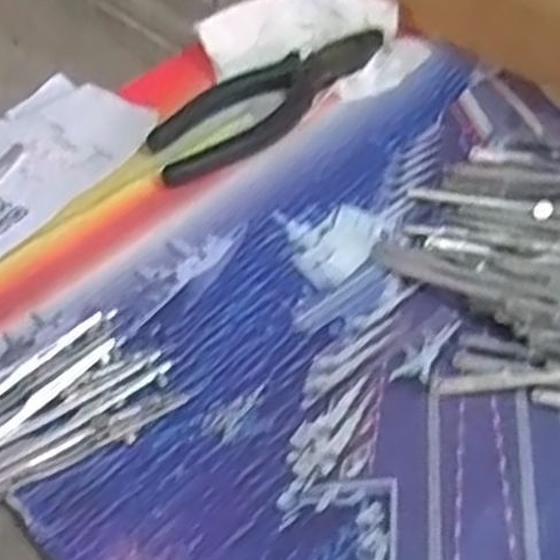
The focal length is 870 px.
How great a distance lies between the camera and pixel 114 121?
508 mm

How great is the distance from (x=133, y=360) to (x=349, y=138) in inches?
7.40

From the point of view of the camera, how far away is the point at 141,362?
15.57 inches

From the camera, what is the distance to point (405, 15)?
55.6 centimetres

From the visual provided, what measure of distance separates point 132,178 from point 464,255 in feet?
0.606

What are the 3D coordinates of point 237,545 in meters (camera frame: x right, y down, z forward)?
(-0.017, 0.106, 0.338)

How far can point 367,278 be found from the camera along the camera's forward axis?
16.95 inches

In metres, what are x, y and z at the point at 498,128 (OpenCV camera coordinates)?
(0.123, -0.084, 0.497)

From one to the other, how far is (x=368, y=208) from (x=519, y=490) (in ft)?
0.572

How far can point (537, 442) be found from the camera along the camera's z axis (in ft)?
1.204

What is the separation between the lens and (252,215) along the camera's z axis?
459mm

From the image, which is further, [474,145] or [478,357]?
[474,145]

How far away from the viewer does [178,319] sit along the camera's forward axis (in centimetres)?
41.5

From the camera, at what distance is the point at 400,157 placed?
48.8 centimetres

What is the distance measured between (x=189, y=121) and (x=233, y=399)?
187 millimetres

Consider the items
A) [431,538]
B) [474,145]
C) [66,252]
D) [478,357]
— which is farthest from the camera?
[474,145]

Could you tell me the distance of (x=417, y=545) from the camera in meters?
0.336

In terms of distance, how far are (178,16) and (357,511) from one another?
385mm

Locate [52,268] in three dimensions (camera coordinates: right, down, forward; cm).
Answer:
(-11.5, -0.6, 43.7)

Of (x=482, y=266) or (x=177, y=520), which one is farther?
(x=482, y=266)

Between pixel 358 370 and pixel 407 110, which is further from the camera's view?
pixel 407 110

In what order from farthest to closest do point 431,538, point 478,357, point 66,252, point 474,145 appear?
point 474,145 > point 66,252 > point 478,357 > point 431,538

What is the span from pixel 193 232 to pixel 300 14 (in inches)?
6.79
